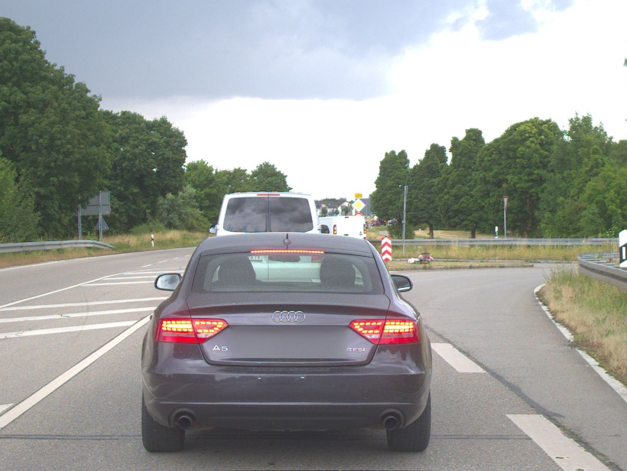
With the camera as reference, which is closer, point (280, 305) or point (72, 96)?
point (280, 305)

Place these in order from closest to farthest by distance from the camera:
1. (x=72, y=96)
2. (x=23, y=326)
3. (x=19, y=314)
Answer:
1. (x=23, y=326)
2. (x=19, y=314)
3. (x=72, y=96)

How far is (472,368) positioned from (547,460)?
5.16 m

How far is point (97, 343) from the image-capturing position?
1612 centimetres

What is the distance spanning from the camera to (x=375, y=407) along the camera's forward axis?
7.60m

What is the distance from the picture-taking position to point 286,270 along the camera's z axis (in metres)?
7.98

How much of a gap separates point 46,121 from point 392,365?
60244 mm

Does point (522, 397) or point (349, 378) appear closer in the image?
point (349, 378)

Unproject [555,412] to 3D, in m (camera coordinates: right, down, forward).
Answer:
(1.92, 1.39, 10.62)

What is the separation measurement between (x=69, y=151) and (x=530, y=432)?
5790 cm

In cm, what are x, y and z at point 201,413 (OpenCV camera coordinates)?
(-63, 100, 761)

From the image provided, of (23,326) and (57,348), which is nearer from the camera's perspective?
(57,348)

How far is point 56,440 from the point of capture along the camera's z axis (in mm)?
9073

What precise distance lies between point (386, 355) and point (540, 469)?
4.31 ft

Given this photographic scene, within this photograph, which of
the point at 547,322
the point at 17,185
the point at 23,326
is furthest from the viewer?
the point at 17,185

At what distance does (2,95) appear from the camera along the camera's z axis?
228 feet

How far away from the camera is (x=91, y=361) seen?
14098 millimetres

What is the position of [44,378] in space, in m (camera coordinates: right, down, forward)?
(-2.52, 1.33, 12.61)

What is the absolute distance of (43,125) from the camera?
217 ft

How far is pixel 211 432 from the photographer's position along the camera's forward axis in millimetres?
7760

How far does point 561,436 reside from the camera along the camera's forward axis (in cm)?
938

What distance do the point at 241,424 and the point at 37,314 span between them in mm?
13998

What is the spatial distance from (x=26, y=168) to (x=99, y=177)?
17.9 feet
